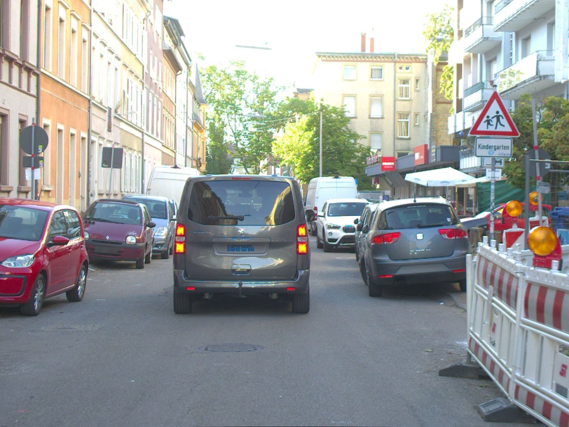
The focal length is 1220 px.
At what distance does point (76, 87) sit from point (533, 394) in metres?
32.1

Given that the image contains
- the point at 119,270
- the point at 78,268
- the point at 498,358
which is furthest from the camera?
the point at 119,270

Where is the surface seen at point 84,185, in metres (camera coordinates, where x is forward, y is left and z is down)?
(41.35, 6.79, -0.94)

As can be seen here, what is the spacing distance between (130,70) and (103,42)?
8.66 m

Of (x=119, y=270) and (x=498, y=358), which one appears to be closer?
(x=498, y=358)

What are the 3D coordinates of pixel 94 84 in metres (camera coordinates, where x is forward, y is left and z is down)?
(43.74, 6.83, -4.58)

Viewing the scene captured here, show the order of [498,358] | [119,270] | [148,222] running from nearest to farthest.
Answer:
[498,358] < [119,270] < [148,222]

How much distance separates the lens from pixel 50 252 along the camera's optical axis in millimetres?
16267

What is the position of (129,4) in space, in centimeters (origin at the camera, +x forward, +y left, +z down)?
(5355, 681, -914)

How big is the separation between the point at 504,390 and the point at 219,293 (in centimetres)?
588

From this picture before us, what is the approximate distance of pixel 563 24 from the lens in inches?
1761

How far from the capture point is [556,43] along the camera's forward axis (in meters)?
44.9

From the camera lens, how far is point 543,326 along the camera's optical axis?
833 centimetres

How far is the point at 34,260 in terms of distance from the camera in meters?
16.0

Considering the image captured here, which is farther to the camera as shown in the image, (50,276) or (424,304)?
(424,304)

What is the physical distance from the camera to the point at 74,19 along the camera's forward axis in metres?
38.6

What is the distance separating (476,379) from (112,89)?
39306 millimetres

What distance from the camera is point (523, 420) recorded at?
8.53 meters

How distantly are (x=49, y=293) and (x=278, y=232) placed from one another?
3.25 meters

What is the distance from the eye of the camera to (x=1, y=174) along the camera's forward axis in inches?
1122

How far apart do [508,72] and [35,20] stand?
73.8 ft

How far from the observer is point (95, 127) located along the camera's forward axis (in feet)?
142

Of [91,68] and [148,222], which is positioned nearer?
[148,222]
